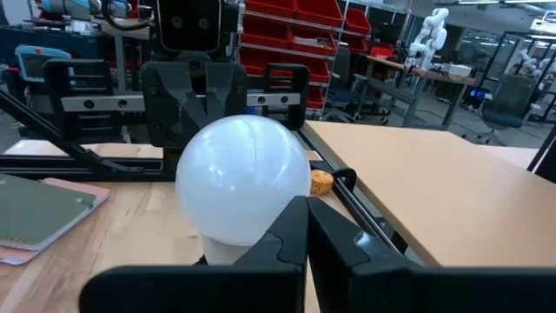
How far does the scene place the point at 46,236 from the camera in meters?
0.396

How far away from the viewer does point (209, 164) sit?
0.382ft

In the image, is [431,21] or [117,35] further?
[431,21]

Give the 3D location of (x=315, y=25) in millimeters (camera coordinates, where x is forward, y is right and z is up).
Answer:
(3055, 395, 1441)

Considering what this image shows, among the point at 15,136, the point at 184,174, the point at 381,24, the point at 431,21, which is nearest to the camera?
the point at 184,174

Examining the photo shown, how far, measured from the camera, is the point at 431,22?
272.1 cm

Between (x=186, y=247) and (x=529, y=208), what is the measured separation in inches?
33.63

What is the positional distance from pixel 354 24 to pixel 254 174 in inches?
150.75

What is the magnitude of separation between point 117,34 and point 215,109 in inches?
91.72

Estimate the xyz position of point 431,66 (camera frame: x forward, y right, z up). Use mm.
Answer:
(2939, 1603, 959)

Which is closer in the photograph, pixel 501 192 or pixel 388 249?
pixel 388 249

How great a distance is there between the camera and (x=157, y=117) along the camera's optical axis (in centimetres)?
21.3

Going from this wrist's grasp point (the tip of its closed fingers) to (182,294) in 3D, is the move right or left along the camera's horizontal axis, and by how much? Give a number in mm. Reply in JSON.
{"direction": "left", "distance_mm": 23}

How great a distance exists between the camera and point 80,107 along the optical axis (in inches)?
8.37

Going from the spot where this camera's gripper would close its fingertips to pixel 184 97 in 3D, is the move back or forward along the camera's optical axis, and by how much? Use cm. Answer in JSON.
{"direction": "forward", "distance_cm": 8.5}

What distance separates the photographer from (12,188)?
18.18 inches

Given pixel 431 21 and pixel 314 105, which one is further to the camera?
pixel 314 105

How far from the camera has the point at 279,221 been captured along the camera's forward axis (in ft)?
0.262

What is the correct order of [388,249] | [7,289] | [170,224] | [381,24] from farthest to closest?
1. [381,24]
2. [170,224]
3. [7,289]
4. [388,249]

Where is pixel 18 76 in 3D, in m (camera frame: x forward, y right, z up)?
(1.893, -1.782, 0.548)

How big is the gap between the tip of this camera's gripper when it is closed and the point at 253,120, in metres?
0.048

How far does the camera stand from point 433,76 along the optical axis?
9.423 ft

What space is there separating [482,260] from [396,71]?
3320mm

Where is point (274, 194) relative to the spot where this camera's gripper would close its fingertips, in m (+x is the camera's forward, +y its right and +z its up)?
(0.003, -0.012, 0.004)

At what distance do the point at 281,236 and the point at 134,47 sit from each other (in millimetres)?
2696

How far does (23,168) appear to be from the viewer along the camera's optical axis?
53.0 cm

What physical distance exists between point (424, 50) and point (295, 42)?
1333 millimetres
